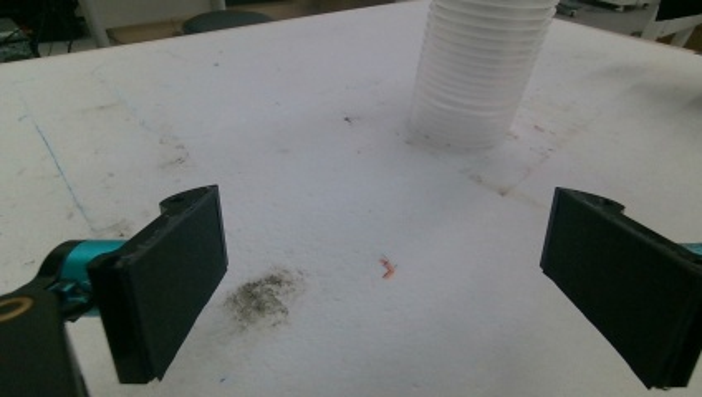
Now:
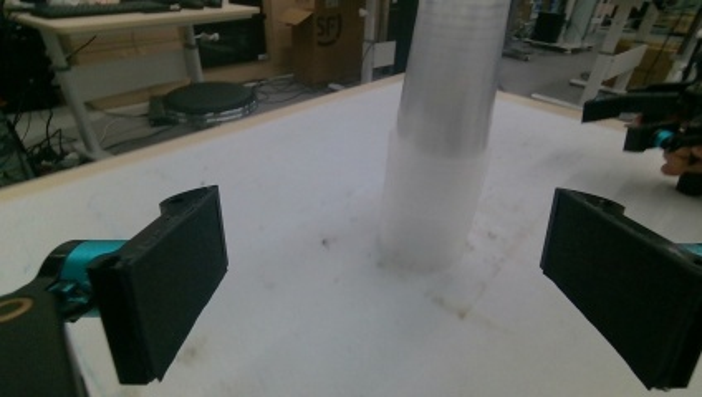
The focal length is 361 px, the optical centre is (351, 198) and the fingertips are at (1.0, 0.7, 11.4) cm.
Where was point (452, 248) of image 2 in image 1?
[492, 137]
